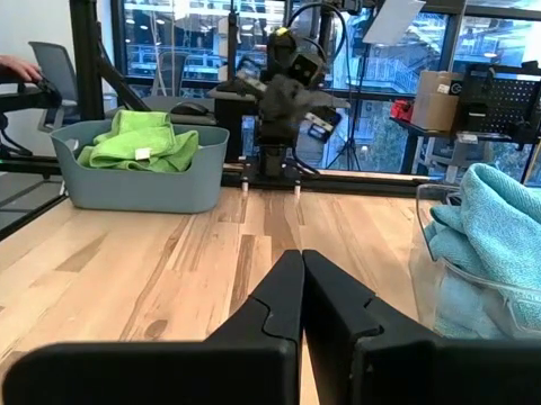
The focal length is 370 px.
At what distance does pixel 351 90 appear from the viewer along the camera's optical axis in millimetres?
3689

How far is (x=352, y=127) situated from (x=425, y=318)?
3.524m

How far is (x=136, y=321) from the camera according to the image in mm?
356

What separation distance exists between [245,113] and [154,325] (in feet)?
2.943

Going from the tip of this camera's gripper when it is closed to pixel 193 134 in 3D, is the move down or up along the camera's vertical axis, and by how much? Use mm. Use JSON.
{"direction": "up", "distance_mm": 136}

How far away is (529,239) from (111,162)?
53.9 cm

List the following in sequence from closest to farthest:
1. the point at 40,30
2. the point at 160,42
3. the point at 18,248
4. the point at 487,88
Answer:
the point at 18,248 → the point at 487,88 → the point at 40,30 → the point at 160,42

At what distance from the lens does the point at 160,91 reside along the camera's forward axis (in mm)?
2931

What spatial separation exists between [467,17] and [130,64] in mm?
3370

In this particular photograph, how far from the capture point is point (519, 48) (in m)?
3.714

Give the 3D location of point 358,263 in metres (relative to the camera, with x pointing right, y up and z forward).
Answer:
(0.119, -0.083, 0.493)

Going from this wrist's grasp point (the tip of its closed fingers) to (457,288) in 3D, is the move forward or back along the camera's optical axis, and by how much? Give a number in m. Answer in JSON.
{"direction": "forward", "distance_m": 0.236}

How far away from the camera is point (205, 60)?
3442 mm

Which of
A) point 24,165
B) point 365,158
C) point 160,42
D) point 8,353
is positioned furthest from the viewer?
point 365,158

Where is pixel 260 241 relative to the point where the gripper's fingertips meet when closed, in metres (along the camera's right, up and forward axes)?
(-0.024, -0.038, 0.428)

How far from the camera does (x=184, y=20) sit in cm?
337.4

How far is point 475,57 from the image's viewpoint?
374.2cm

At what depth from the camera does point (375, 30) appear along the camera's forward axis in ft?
10.361

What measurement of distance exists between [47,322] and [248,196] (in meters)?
0.424

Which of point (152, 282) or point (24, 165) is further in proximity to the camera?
point (24, 165)

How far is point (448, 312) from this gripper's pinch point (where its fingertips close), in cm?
29.7

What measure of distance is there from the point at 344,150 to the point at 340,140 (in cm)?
11.0

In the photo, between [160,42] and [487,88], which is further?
[160,42]

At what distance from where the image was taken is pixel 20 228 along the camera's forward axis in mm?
517

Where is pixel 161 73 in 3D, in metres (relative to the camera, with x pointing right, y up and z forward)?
(-0.881, 1.045, 2.949)

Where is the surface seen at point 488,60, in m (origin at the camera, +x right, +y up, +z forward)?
(2.256, 1.476, 3.748)
